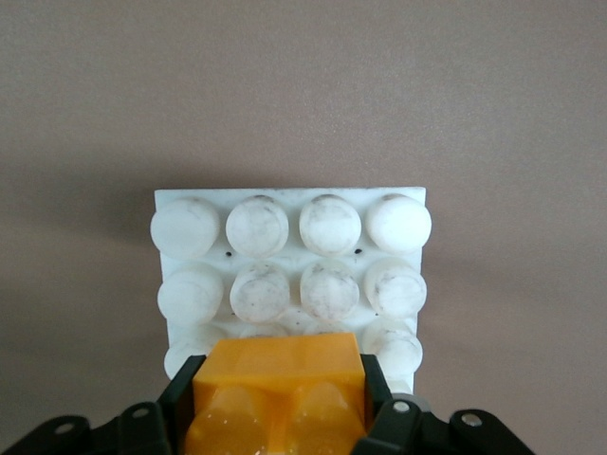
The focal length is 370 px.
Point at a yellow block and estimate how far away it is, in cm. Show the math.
Location: (272, 395)
Endpoints: (194, 394), (363, 394)
Apparent size = 363 - 194 = 169 px
Physical size: about 6.1 cm
Depth = focal length * physical size / apparent size = 370 * 6.1 / 169 = 13.4 cm
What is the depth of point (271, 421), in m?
0.13
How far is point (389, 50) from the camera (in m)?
0.17
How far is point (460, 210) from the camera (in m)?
0.18
